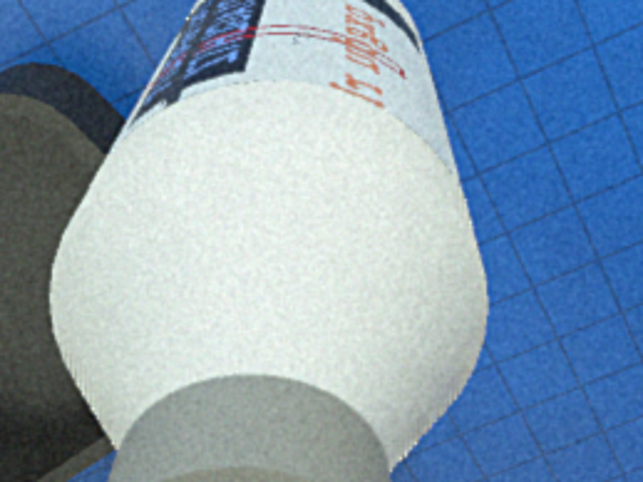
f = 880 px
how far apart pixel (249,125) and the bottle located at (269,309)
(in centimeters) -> About 2.5 centimeters apart.
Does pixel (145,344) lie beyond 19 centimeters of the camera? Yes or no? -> No.
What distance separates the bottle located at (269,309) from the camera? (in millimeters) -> Looks like 100 millimeters.
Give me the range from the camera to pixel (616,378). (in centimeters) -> 25.7 centimeters, roughly.
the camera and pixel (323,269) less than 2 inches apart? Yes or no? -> No.
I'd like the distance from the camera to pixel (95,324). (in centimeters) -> About 11.1 centimeters.
